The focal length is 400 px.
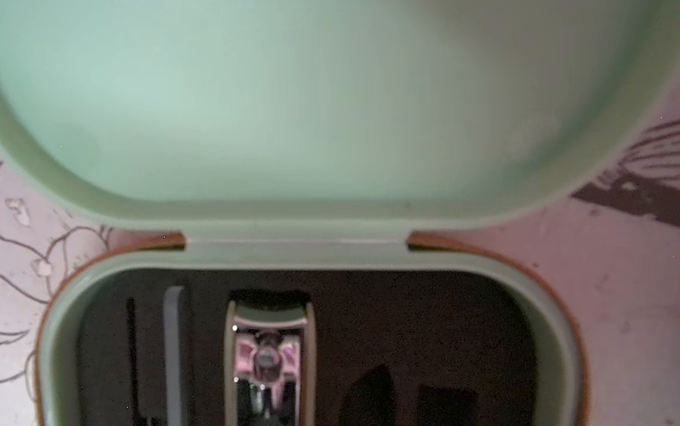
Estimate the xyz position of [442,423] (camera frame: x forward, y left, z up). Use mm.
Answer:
(94, -23, -46)

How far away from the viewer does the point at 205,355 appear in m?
0.09

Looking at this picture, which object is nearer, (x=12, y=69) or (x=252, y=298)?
(x=12, y=69)

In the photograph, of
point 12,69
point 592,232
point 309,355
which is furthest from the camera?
point 592,232

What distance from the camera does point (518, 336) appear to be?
9.3cm

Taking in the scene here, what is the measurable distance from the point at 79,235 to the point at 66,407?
3.8cm

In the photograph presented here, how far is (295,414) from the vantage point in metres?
0.08

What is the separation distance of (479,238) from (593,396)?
0.04 meters

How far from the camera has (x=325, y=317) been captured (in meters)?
0.09

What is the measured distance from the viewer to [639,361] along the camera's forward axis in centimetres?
10.2

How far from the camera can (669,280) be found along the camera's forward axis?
101 millimetres

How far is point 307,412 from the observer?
7.9 cm

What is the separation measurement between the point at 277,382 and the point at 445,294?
0.04 meters

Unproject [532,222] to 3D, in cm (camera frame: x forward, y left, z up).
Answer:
(9.8, -4.1, -0.3)

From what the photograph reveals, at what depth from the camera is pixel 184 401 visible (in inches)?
3.30

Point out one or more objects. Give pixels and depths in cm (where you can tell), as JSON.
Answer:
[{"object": "nail clipper", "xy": [269, 367], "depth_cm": 7.6}, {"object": "lid", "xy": [263, 69]}, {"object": "black insert", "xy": [416, 332], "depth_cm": 9.1}, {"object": "open mint-green case", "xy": [557, 405], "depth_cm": 9.1}]

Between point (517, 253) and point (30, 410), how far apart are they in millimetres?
130

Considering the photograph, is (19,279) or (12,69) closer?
(12,69)
